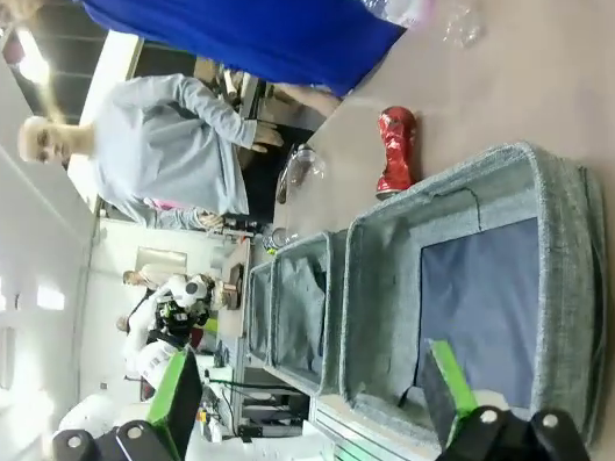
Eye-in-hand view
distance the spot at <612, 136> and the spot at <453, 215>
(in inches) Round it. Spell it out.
Eight inches.
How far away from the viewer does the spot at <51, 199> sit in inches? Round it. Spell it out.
One hundred forty-one inches.
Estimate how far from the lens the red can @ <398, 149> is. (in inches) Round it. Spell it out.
Twenty inches.
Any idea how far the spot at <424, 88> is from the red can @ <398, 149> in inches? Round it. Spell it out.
Four inches.
